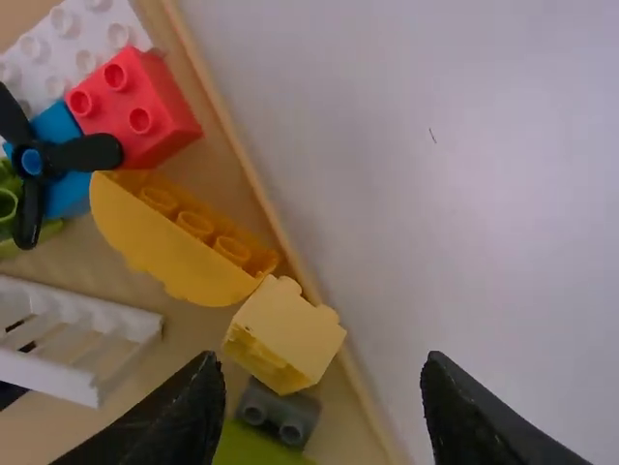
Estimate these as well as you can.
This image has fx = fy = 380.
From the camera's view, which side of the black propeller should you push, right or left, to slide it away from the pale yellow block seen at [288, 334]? Right
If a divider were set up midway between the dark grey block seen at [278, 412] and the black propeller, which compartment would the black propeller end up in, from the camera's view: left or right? Left
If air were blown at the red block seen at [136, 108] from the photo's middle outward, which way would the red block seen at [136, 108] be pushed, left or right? Left
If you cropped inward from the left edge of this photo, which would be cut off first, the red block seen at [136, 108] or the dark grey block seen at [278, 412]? The red block
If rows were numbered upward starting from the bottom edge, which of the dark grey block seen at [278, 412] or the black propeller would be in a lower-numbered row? The dark grey block
